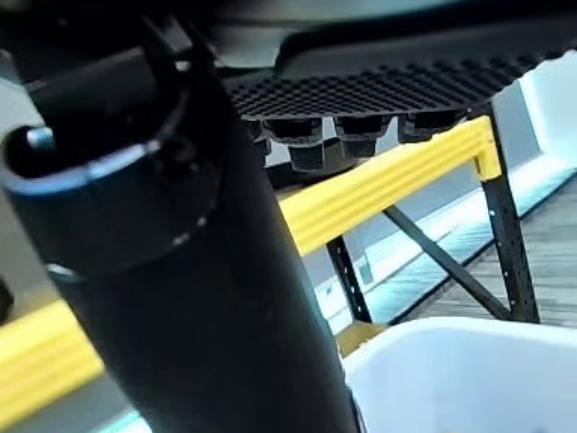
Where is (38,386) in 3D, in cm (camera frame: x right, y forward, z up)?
(-20.5, 37.1, -14.0)

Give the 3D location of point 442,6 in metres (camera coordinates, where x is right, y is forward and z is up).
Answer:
(0.017, 0.053, 0.023)

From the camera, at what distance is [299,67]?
0.065 m

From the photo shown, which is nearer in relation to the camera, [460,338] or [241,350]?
[241,350]

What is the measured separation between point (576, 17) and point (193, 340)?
59mm

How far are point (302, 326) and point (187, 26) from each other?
0.136 ft

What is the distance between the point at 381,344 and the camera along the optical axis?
36.9 cm

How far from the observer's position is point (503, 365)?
28.9 cm

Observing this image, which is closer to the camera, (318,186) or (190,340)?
(190,340)

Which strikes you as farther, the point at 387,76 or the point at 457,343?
the point at 457,343

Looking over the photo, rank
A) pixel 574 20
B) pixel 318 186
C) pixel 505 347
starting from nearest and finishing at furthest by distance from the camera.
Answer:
pixel 574 20, pixel 505 347, pixel 318 186

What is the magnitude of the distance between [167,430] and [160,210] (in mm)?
34

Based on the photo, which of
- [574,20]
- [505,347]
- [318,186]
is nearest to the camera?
[574,20]

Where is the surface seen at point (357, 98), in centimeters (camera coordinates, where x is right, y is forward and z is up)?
(1.2, 7.8, 1.9)

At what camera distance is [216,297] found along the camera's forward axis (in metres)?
0.058

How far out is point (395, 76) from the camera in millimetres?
69

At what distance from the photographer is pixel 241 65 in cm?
6.6

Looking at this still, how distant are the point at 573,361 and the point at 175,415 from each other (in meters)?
0.274

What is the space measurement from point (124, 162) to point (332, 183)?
1.747ft

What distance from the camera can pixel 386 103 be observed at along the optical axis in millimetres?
80

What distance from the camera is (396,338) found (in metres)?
0.360

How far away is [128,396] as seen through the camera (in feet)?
0.210
